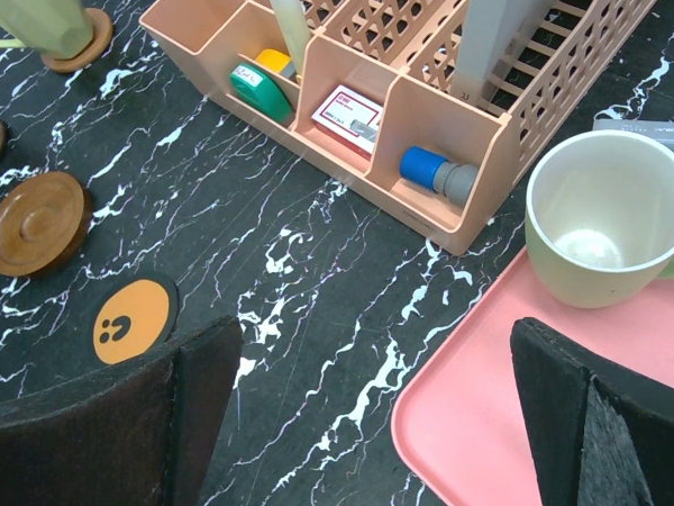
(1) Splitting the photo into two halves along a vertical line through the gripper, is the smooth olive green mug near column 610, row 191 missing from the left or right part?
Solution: left
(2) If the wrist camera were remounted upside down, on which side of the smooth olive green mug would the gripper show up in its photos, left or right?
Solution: right
